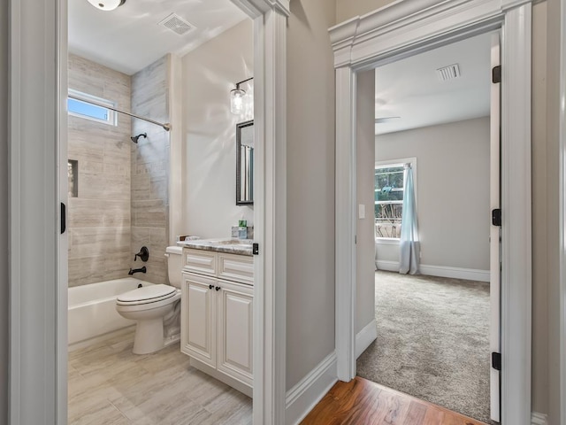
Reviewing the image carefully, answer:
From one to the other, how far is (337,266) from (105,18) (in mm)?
2888

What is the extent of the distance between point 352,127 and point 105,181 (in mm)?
2881

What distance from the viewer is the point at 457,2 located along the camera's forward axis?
141cm

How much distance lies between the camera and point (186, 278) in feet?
6.51

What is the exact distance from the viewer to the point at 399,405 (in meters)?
1.58

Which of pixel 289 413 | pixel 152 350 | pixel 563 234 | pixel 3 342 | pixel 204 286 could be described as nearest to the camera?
pixel 3 342

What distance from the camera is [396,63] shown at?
9.41ft

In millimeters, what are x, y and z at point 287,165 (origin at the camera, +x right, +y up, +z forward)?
(25, 247, 1430)

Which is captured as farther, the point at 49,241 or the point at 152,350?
the point at 152,350

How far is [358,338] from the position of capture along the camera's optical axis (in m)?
2.11

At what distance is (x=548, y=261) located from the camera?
121 centimetres

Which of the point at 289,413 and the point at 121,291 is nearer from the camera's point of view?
the point at 289,413

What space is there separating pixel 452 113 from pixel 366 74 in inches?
112

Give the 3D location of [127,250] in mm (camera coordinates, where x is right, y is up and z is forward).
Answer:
(-1885, -457, 3330)

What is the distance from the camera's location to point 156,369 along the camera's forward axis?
2.01m

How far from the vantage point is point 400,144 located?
5270 millimetres

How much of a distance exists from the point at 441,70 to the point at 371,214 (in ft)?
6.45

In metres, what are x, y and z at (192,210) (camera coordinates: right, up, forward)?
(-0.95, 0.02, 2.88)

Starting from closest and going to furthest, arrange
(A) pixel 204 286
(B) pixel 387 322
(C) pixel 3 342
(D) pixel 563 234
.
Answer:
(C) pixel 3 342 → (D) pixel 563 234 → (A) pixel 204 286 → (B) pixel 387 322

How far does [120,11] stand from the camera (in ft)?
7.66

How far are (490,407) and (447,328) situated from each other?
122 centimetres

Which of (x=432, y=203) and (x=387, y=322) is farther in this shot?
(x=432, y=203)

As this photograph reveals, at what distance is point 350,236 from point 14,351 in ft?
5.14
